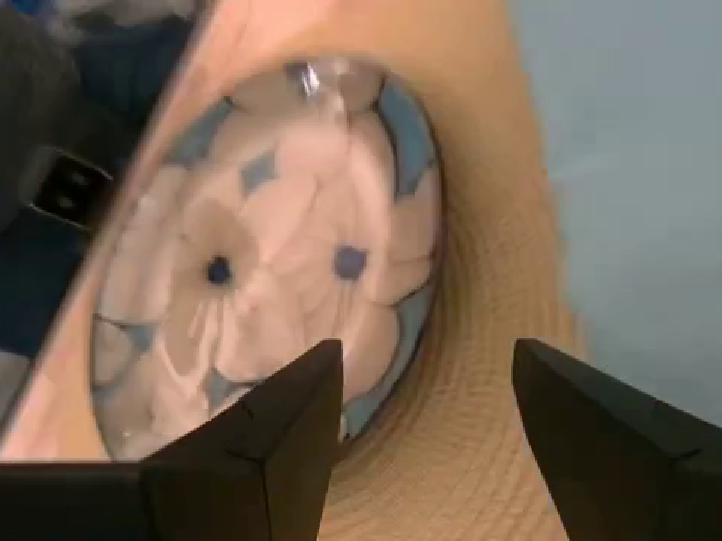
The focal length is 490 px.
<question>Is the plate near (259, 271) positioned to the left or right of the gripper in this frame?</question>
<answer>left</answer>
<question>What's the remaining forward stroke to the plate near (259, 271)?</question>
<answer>12.3 centimeters</answer>
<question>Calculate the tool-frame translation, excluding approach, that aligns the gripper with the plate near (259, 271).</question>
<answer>6.9 centimeters left, 2.6 centimeters down</answer>
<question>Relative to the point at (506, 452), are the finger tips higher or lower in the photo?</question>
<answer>higher</answer>
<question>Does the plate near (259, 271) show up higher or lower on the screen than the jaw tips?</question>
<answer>higher</answer>
